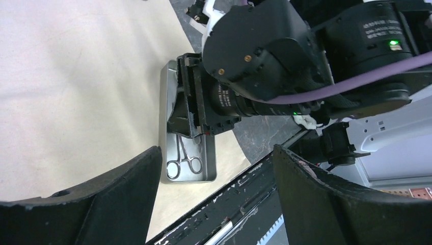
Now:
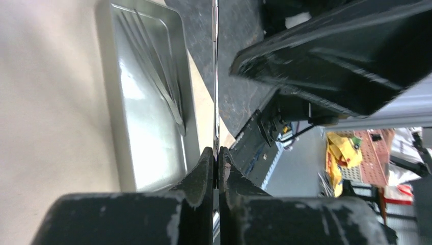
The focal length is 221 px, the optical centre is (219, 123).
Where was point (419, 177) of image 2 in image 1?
out of view
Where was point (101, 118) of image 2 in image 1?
[153, 126]
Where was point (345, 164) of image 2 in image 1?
hidden
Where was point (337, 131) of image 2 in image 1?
[390, 191]
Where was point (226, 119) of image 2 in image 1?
[245, 148]
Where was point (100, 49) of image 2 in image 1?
[159, 90]
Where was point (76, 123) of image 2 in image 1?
[139, 126]
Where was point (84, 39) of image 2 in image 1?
[152, 84]
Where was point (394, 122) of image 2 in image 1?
out of view
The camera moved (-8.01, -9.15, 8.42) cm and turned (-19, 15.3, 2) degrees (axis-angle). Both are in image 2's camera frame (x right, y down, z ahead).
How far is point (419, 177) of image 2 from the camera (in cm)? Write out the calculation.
Match in image 1: out of view, so can't triangulate
Depth by eye ≈ 120.5 cm
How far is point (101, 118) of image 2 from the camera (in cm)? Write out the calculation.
Match in image 1: (153, 126)
Lens distortion: small
With the camera's turn undone = (153, 126) rotated by (19, -15.3, -2) degrees = (73, 49)
Shift in y = 49 − 118 = -69 px
Pixels from centre = 49 − 123 = -74 px
Depth = (focal length × move down − pixels from centre × move ahead) ÷ shift = (221 × (-9.15) − (-74) × 8.42) ÷ (-69) = (-2022.15 − (-623.08)) ÷ (-69) = -1399.07 ÷ (-69) = 20.3 cm
